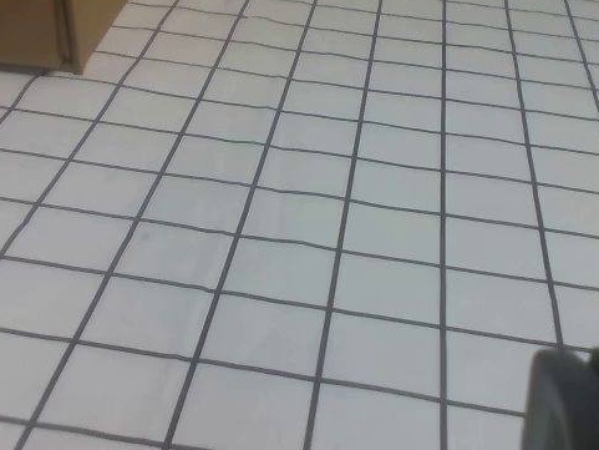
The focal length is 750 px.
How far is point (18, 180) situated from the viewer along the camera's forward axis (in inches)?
14.57

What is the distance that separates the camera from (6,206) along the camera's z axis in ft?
1.160

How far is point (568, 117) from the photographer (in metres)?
0.454

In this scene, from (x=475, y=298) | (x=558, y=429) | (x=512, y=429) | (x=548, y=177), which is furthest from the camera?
(x=548, y=177)

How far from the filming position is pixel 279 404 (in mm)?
273

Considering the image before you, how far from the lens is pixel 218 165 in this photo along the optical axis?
1.286 ft

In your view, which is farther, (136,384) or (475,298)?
(475,298)

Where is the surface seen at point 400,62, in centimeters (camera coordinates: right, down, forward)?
(6.6, -10.5, 49.7)

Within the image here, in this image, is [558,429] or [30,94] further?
[30,94]

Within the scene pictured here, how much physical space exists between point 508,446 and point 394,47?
319mm

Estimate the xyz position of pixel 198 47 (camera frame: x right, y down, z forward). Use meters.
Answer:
(-0.065, -0.115, 0.495)

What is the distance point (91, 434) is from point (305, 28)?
350 mm

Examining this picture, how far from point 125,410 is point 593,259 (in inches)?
8.70

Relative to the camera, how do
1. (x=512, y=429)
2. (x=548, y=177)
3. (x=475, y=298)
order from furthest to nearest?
1. (x=548, y=177)
2. (x=475, y=298)
3. (x=512, y=429)

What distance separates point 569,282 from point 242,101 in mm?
212

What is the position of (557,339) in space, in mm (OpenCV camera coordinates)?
(105, 47, 308)

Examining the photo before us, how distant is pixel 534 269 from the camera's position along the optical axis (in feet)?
1.123

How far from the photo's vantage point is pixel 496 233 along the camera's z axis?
1.186ft

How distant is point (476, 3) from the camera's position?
1.916 ft

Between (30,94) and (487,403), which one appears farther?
(30,94)

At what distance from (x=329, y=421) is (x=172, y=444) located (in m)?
0.056

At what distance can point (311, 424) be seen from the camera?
267mm

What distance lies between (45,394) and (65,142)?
6.63 inches
